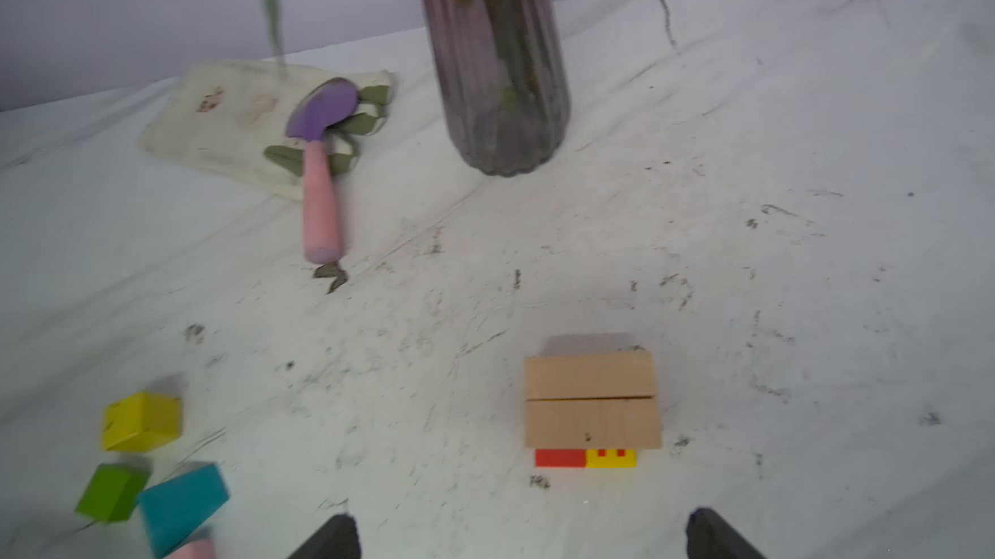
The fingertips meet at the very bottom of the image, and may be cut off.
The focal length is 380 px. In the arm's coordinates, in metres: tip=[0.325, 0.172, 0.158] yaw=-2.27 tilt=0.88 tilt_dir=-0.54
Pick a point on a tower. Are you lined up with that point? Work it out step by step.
Tower: pixel (592, 402)
Going straight down, the gripper lands at: (559, 504)
Gap right in the image ≈ 0.023 m
Gap up in the image ≈ 0.050 m
Image right, in the arm's axes = (cos(yaw), sin(yaw)) = (cos(-2.27), sin(-2.27)) = (-0.644, -0.765)
Image up, in the arm's axes = (-sin(yaw), cos(yaw)) = (0.765, -0.644)
Move = gap right * image right + gap up * image up = 0.023 * (-0.644, -0.765) + 0.050 * (0.765, -0.644) = (0.023, -0.050) m
New position = tip + move = (0.325, 0.172) + (0.023, -0.050) = (0.348, 0.122) m
Length of the move = sqrt(0.023^2 + (-0.050)^2) = 0.055 m
Lined up (within 0.02 m)? 0.055 >= 0.02, so no
